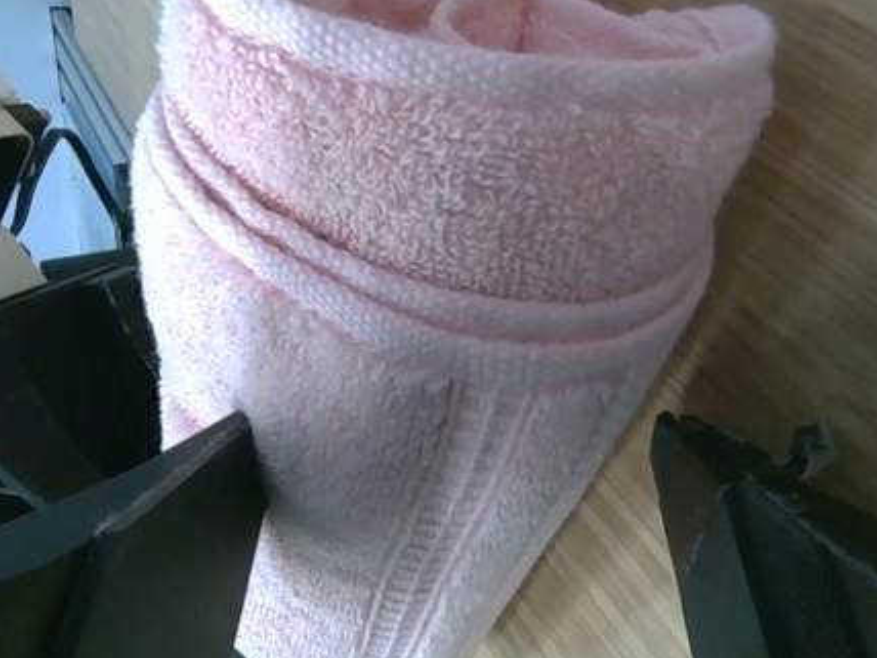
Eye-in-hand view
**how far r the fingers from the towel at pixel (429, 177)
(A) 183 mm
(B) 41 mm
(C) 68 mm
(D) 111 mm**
C

